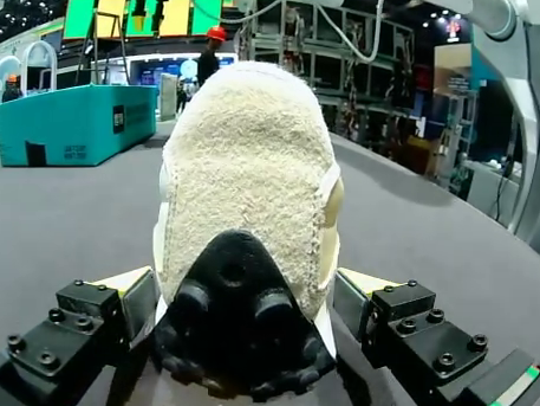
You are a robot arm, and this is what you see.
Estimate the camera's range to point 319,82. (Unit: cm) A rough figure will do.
225 cm
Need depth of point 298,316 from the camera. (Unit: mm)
64 mm
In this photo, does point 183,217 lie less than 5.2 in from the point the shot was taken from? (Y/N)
Y
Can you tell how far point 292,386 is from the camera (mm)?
82 mm
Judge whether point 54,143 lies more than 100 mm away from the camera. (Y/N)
Y
